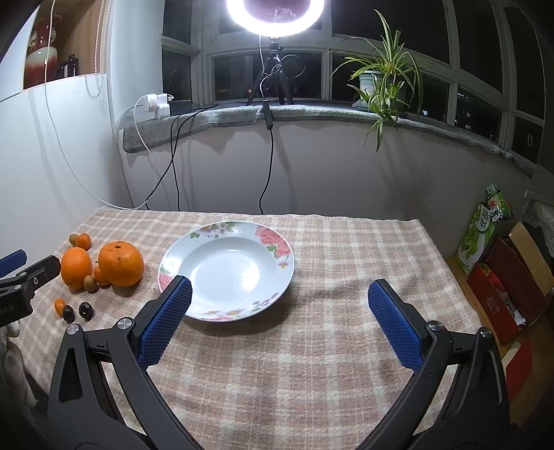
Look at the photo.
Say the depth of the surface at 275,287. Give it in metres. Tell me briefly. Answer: Measured from the camera, the surface at 275,287 is 0.233 m away.
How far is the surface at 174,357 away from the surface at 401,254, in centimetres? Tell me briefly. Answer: The surface at 401,254 lies at a distance from the surface at 174,357 of about 34.8 cm.
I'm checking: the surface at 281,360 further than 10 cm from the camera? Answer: Yes
